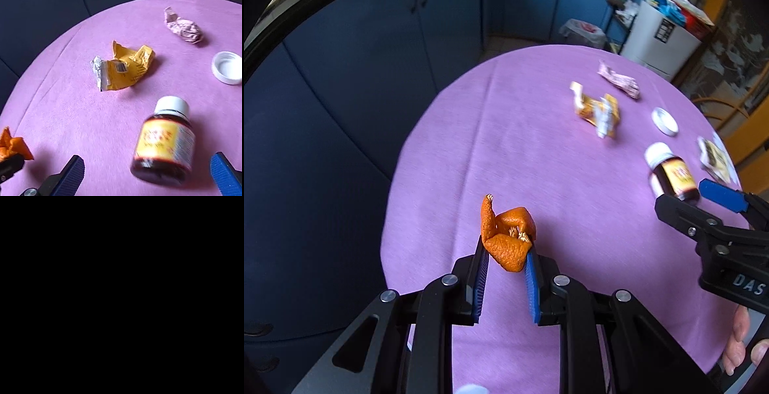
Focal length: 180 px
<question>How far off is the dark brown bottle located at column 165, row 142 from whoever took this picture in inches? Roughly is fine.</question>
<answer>4 inches</answer>
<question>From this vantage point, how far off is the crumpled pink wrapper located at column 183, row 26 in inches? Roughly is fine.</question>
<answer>8 inches</answer>
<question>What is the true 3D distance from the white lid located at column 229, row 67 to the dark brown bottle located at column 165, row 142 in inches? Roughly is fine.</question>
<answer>5 inches</answer>
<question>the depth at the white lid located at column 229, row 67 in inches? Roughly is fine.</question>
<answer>7 inches</answer>
